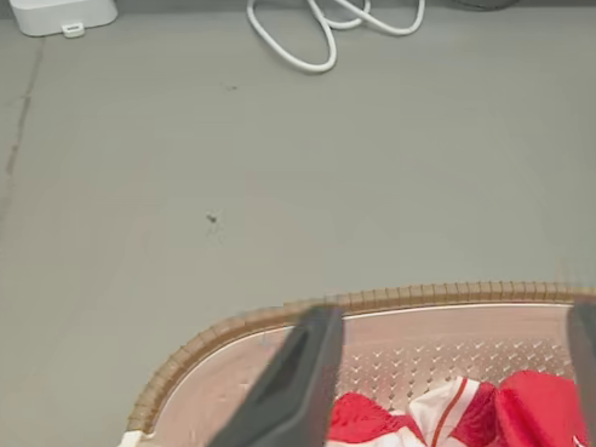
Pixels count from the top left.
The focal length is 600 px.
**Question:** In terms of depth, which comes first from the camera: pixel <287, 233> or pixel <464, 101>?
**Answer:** Pixel <287, 233>

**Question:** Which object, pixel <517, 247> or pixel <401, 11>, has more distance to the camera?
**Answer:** Pixel <401, 11>

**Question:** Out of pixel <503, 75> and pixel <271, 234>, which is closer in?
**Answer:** Pixel <271, 234>

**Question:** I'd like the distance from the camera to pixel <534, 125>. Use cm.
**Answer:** 59.3 centimeters

